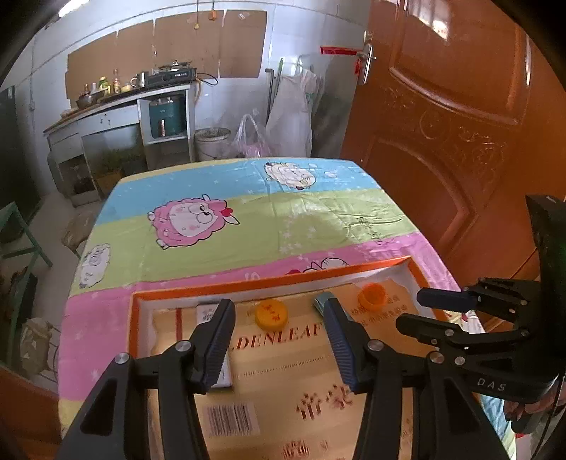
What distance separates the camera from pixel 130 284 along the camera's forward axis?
0.647ft

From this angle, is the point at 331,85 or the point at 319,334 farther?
the point at 331,85

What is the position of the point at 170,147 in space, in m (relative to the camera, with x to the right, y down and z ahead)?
(-0.806, -0.728, 1.312)

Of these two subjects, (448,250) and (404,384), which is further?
(448,250)

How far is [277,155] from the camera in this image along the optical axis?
124.5cm

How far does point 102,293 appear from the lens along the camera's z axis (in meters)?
0.181

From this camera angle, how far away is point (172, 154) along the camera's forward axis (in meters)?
1.369

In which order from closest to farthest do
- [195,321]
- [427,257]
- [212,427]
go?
[212,427] < [195,321] < [427,257]

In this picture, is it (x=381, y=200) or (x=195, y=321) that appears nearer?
(x=195, y=321)

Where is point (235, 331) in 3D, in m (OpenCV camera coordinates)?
(-0.040, 0.075, 0.181)

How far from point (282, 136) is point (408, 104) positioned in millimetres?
822

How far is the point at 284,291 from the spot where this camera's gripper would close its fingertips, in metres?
0.074

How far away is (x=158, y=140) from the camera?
117.2cm

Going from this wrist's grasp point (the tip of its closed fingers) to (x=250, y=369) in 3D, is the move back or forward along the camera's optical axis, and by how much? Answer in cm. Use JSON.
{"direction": "forward", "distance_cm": 2.6}

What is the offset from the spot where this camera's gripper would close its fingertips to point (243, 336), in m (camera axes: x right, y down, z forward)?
(-0.033, 0.043, 0.048)

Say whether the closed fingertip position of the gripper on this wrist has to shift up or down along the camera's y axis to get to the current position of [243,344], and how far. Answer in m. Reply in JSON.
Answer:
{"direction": "down", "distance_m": 0.049}

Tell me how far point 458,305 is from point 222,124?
1.896 m

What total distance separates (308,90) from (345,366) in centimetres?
130.5

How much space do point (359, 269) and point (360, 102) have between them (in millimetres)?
794

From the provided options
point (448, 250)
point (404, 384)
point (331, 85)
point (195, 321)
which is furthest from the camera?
point (331, 85)

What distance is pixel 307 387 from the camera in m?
0.149

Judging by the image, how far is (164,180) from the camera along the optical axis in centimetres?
34.3

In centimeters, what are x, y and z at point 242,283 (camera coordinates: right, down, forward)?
(-3.3, 3.1, 18.3)

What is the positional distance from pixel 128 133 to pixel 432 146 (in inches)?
73.28

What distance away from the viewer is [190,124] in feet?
3.890

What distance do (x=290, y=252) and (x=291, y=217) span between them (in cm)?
6.4

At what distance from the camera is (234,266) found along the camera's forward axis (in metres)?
0.233
